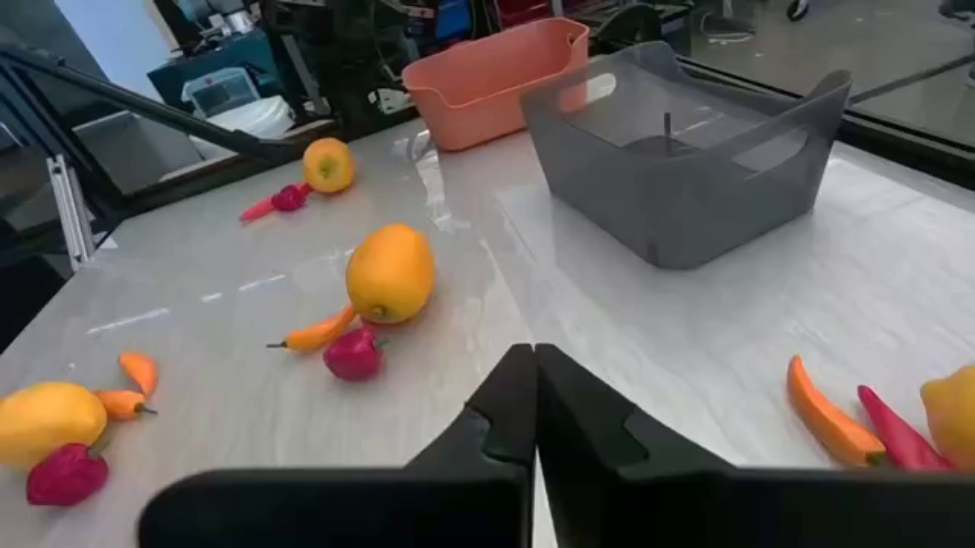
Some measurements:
<question>Can the hand, opened 10 cm, get around the fruit near (x=390, y=265)? Write 1 for yes and 0 for no.</question>
<answer>1</answer>
<question>At what distance from the camera does the orange-brown plastic bin near (x=468, y=82) appear, in cm? Digits only.</question>
<answer>62.9</answer>
<question>Work out how far the fruit near (x=390, y=265) is from the camera's viewpoint. (in cm) Digits only.</question>
<answer>30.9</answer>
<question>Roughly how far is the fruit near (x=390, y=265) from the orange-brown plastic bin near (x=468, y=82) in the actual scene, in cm? Digits only.</question>
<answer>40.1</answer>
